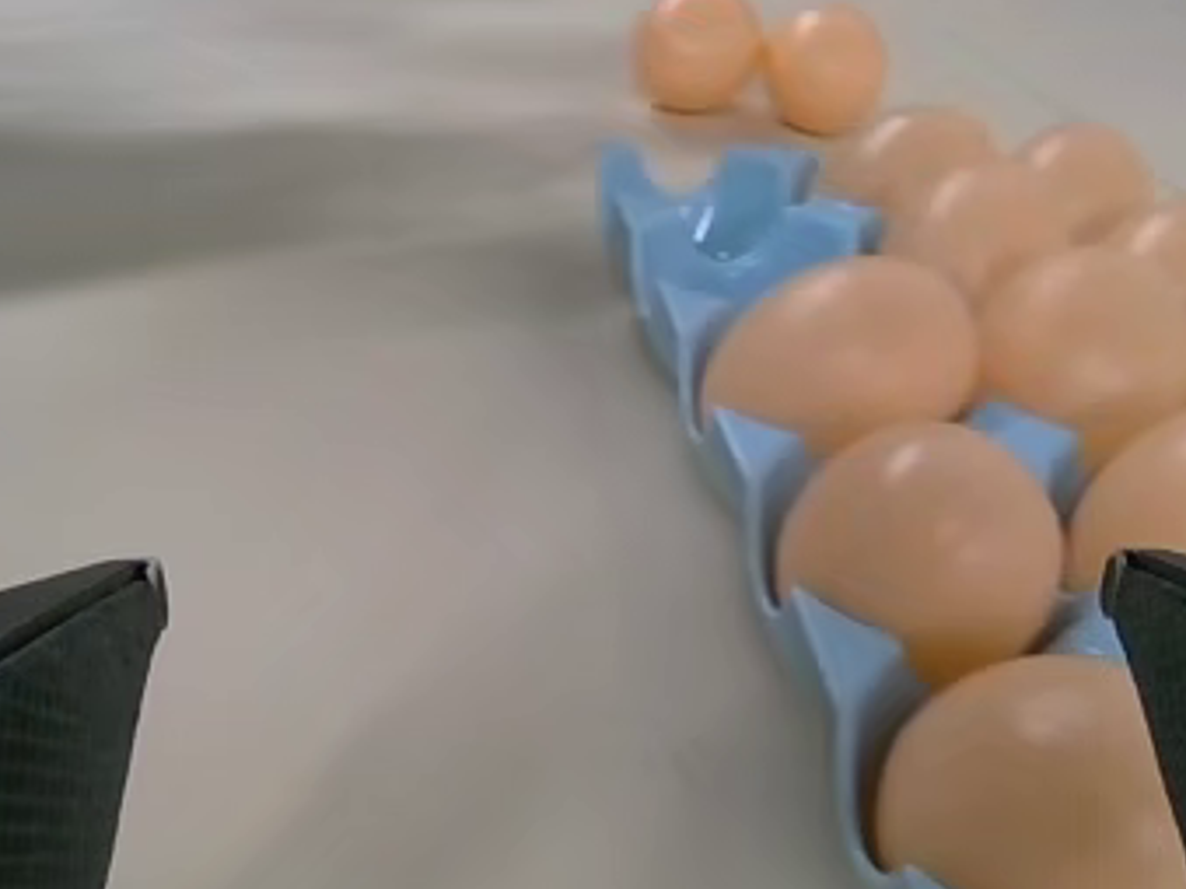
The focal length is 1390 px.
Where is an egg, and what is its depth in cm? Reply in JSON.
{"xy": [925, 533], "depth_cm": 19.3}
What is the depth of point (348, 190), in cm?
36.6
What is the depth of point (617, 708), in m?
0.220
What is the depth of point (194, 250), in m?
0.326
